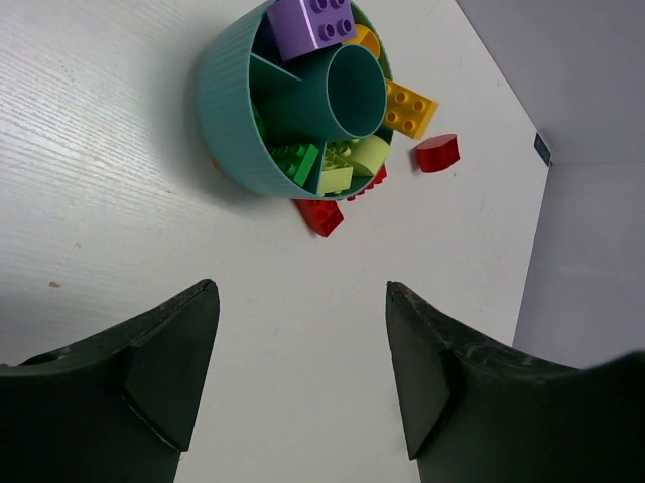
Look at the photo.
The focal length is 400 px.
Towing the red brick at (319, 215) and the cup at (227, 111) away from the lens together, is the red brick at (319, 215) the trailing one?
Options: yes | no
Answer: no
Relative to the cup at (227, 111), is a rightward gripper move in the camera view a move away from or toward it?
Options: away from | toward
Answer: away from
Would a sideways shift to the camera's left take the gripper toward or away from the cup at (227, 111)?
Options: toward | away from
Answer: toward
